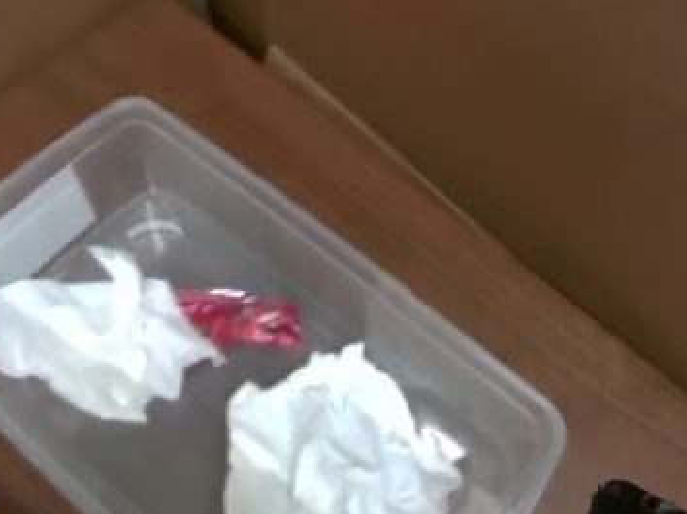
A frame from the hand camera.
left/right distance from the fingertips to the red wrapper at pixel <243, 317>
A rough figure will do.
Approximately 3 centimeters left.
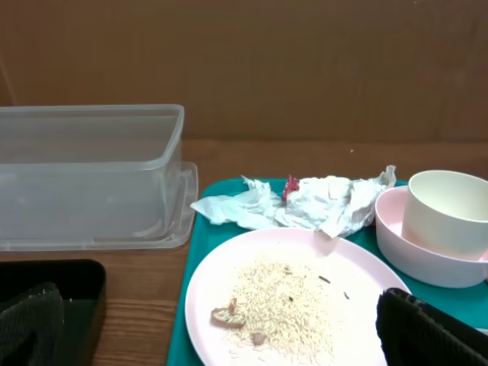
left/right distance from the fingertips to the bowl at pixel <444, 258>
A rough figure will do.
Approximately 18 centimeters right.
